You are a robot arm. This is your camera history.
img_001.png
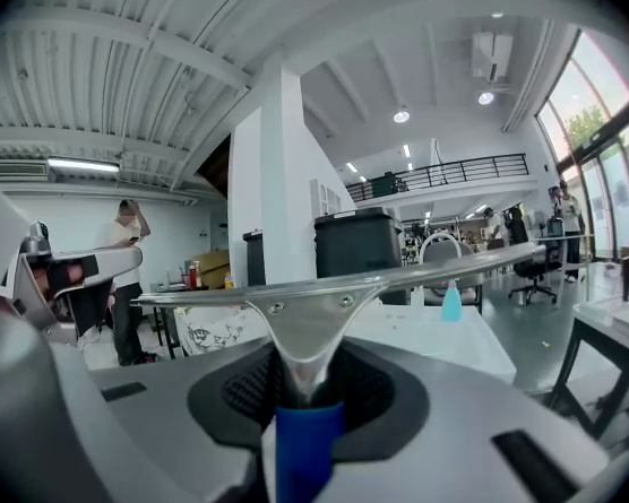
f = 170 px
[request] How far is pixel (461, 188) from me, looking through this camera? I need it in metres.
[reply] ~4.11 metres
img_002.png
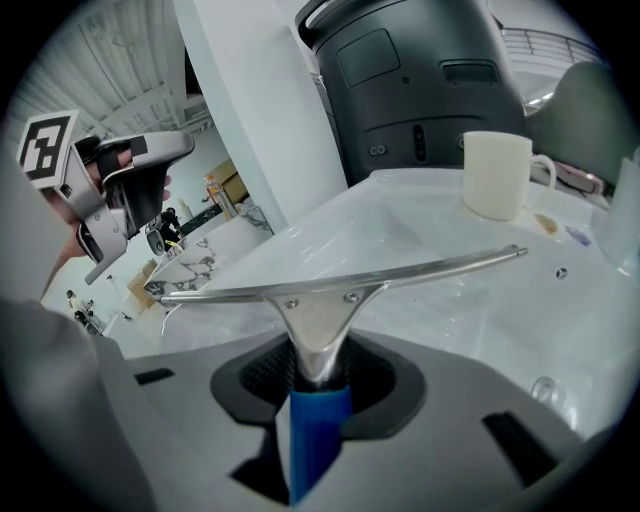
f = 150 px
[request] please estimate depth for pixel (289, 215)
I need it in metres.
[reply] ~0.36 metres
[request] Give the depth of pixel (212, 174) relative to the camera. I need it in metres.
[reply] ~1.16 metres
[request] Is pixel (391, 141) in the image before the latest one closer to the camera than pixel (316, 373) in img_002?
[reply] No
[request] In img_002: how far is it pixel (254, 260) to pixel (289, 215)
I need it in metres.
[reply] ~0.19 metres
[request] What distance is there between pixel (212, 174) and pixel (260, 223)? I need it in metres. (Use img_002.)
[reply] ~1.27 metres
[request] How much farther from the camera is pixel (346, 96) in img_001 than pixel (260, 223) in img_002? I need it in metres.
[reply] 3.36 metres
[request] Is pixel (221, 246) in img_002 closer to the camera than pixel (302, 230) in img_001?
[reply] Yes
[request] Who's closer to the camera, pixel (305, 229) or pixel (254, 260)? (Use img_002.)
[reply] Pixel (254, 260)
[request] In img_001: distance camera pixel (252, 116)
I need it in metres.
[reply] ~1.55 metres
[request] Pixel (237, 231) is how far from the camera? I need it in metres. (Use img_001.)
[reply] ~1.60 metres
